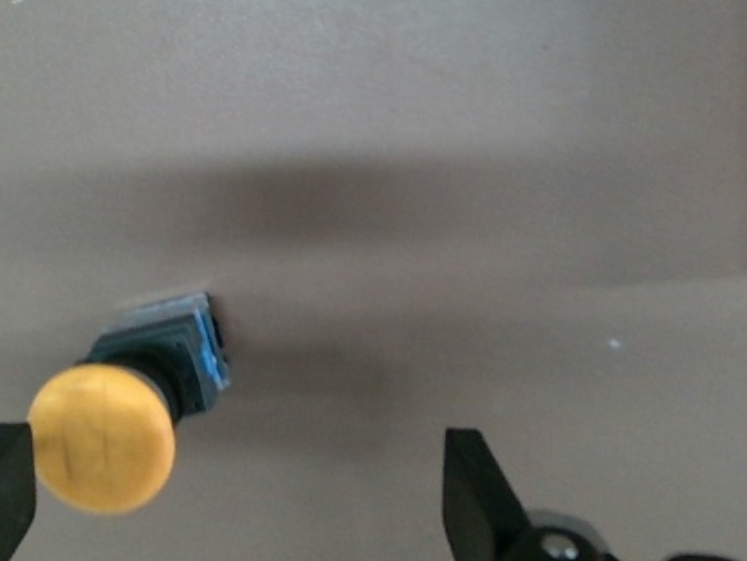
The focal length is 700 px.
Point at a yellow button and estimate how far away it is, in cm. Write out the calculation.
Pixel: (100, 423)
Opposite edges: (101, 365), (101, 513)
Span in pixels = 513 - 365 = 148 px
Actual span: about 3.7 cm
Depth = focal length * actual span / span in pixels = 700 * 3.7 / 148 = 17.5 cm
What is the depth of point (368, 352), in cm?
24.7
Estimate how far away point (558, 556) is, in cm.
10.2
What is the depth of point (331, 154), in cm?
23.8
